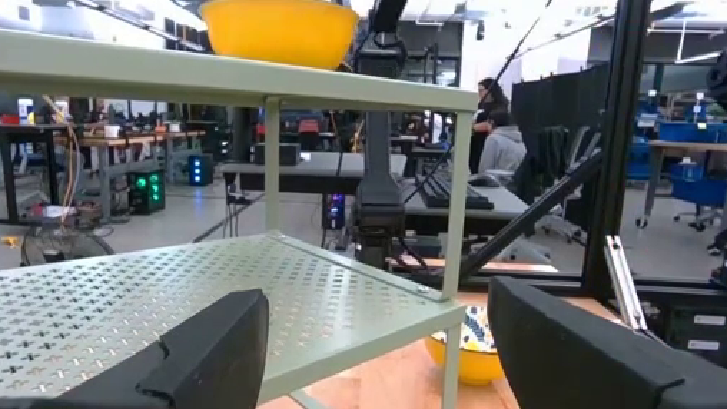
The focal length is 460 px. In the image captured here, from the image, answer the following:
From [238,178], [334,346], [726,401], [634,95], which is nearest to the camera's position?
[726,401]

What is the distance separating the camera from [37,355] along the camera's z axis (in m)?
0.205

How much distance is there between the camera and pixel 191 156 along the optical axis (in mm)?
4576

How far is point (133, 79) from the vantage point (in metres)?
0.169

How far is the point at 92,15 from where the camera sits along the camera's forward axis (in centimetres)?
408.3

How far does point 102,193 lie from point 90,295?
3663 millimetres

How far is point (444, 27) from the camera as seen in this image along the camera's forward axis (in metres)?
4.233

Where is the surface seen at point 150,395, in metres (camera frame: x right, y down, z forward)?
(-0.027, 0.024, 0.056)

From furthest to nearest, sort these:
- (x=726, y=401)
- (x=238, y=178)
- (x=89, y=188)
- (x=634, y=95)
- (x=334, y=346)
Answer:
(x=89, y=188) > (x=238, y=178) > (x=634, y=95) > (x=334, y=346) > (x=726, y=401)

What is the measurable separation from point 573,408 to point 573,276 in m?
0.810

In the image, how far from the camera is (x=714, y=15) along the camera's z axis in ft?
13.936

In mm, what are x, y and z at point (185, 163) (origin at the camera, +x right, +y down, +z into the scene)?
(-1813, -414, 4594)

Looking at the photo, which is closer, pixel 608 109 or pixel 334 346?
pixel 334 346

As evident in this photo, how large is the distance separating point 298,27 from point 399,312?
20.0 cm

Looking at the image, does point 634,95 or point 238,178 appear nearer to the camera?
point 634,95

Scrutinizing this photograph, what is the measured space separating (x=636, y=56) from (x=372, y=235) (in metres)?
0.458

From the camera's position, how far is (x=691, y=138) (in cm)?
378.0

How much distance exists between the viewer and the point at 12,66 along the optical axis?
150 millimetres

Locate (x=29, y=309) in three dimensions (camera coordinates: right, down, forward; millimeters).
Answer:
(-189, 60, 246)

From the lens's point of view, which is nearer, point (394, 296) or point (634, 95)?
point (394, 296)

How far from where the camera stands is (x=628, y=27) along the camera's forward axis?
67.2 centimetres

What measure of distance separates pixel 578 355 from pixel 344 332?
0.197 meters
